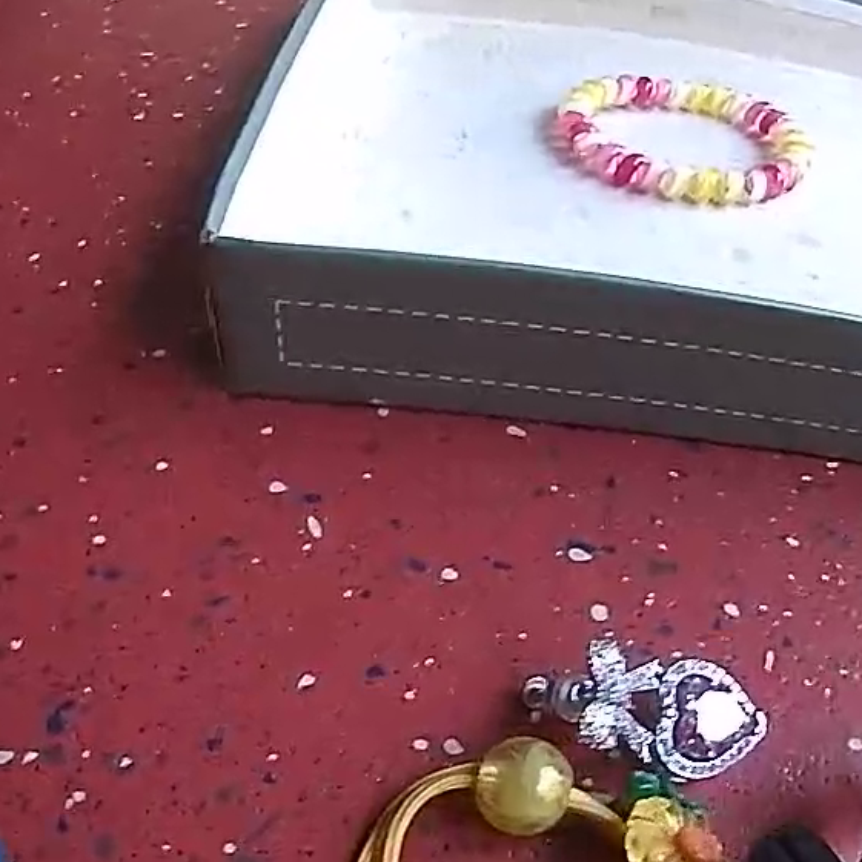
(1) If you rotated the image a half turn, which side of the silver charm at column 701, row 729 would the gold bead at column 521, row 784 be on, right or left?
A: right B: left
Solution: A: right
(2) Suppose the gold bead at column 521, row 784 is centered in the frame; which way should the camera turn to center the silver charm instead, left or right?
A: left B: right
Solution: B: right
